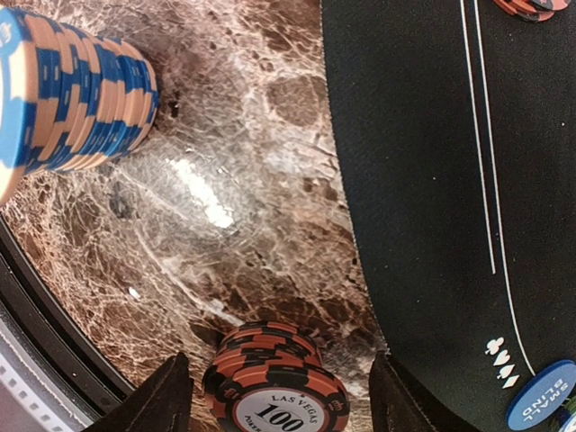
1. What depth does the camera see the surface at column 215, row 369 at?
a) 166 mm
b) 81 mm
b) 81 mm
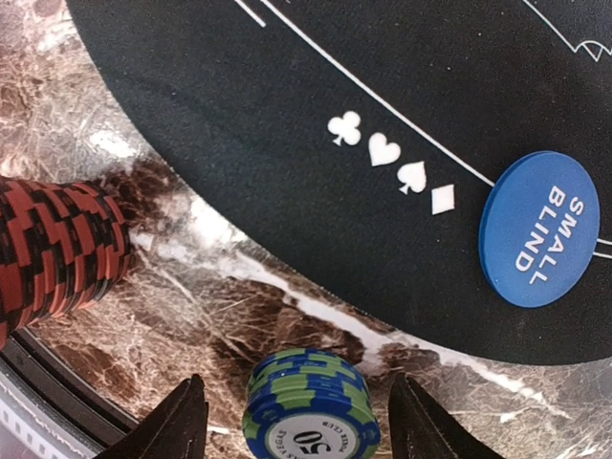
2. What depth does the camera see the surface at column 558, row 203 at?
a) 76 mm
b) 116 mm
a) 76 mm
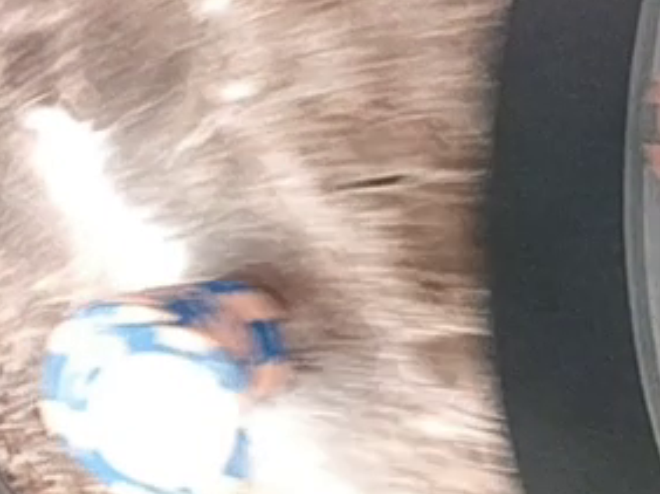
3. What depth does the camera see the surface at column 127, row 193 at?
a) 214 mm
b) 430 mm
a) 214 mm
